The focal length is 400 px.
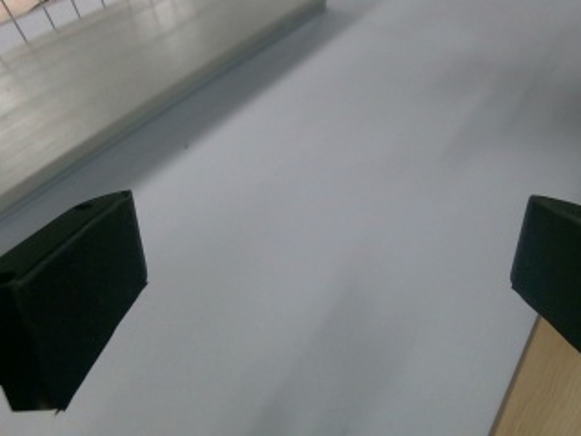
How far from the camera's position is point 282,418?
15.2 centimetres

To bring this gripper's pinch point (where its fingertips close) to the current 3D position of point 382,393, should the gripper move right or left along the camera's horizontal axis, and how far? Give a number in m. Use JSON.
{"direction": "right", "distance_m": 0.029}

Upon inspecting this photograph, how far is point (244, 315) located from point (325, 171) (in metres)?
0.098

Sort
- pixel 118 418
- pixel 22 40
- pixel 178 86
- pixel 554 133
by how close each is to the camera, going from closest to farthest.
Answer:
pixel 118 418, pixel 554 133, pixel 178 86, pixel 22 40

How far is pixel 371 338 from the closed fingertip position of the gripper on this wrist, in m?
0.088

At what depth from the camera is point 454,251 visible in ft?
0.634

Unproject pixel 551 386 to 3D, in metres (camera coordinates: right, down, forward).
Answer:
(0.110, 0.071, 0.162)

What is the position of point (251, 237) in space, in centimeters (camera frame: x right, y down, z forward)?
(-2.0, 1.0, 20.7)

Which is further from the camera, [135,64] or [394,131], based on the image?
[135,64]

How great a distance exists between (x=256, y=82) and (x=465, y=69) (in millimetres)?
153

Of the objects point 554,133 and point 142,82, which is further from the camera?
point 142,82

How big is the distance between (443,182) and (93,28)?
12.82 inches

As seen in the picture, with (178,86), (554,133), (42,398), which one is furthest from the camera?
(178,86)

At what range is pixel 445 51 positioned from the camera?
29.9 cm

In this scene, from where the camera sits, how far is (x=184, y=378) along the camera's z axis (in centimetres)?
16.4

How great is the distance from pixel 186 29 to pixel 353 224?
0.771 ft

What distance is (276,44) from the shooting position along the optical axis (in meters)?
0.321

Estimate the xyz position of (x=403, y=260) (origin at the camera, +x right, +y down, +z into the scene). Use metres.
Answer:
(0.056, 0.021, 0.192)

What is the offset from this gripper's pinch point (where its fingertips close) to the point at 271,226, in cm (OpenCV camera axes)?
(-1.8, 0.9, 10.3)

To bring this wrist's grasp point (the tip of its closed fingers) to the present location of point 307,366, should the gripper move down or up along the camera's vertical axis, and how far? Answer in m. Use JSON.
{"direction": "down", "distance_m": 0.066}

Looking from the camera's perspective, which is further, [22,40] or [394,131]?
[22,40]

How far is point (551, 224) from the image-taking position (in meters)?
0.078

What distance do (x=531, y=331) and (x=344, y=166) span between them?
0.127 metres

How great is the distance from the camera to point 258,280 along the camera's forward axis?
0.625 ft

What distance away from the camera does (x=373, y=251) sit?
7.73 inches

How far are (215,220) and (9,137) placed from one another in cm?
16.0

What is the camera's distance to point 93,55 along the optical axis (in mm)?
320
